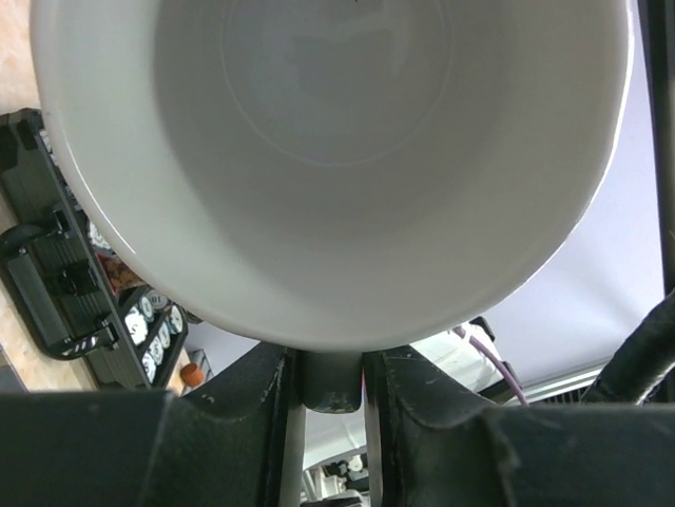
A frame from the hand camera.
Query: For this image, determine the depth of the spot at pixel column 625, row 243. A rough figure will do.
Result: 91 centimeters
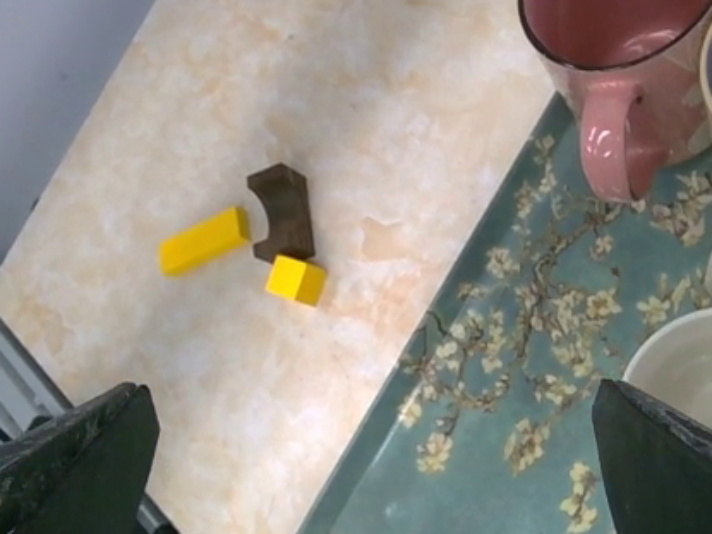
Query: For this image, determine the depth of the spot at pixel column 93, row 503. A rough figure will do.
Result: 12 centimeters
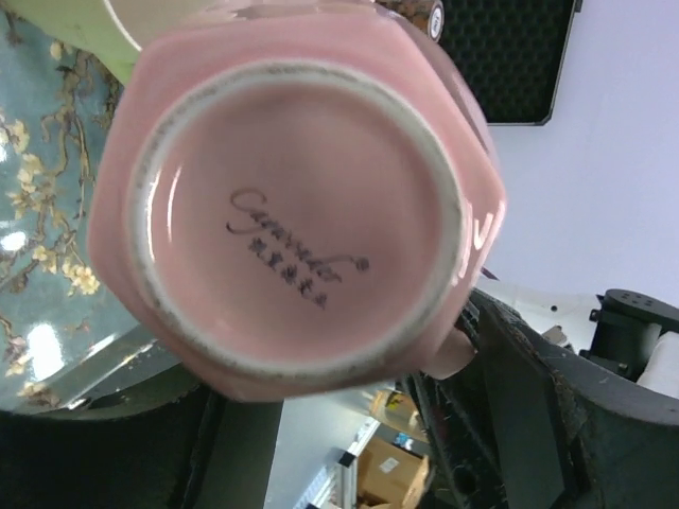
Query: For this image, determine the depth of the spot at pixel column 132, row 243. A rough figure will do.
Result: 7 centimeters
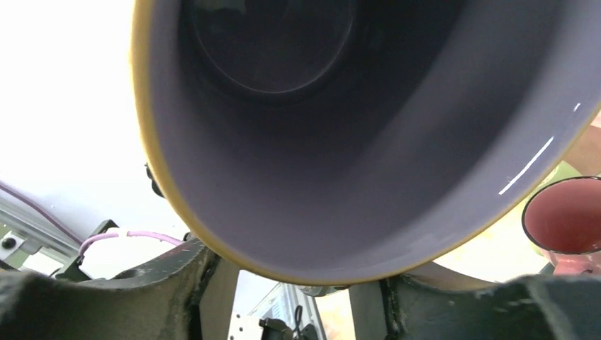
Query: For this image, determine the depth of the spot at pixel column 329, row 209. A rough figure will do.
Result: 9 centimeters
